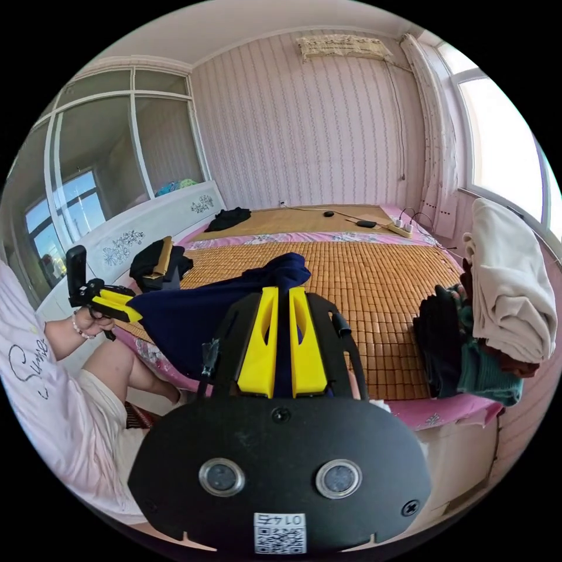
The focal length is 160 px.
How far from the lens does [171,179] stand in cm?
170.0

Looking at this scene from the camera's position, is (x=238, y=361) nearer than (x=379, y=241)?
Yes

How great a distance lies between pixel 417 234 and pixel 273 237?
1126 mm

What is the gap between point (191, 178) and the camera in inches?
75.02

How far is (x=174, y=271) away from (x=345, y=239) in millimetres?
1118

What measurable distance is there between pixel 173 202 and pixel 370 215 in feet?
6.782

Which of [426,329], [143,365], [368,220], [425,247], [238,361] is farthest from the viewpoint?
[368,220]

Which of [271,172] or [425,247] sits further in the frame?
[271,172]

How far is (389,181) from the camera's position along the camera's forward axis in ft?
4.895

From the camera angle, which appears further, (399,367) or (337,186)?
(337,186)

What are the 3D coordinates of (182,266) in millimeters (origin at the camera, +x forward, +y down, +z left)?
(935, -130, 634)

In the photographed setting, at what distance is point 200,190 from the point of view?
177.5 centimetres

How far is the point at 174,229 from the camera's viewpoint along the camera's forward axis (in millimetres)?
1493

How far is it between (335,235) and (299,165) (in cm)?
125.5

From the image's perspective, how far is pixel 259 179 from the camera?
189.4 cm

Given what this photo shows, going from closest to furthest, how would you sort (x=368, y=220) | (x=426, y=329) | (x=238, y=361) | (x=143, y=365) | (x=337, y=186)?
(x=238, y=361) → (x=426, y=329) → (x=143, y=365) → (x=368, y=220) → (x=337, y=186)

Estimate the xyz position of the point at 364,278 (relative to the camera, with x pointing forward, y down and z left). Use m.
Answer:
(0.688, -0.039, -0.369)

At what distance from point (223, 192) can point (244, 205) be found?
1.258ft

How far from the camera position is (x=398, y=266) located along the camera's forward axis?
71.3 cm

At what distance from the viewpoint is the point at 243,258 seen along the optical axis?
103.2cm

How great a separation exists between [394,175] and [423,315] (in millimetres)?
1995

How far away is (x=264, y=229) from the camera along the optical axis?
141.7 centimetres

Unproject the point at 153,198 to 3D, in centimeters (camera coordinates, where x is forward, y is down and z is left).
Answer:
(121.4, -89.1, 130.8)
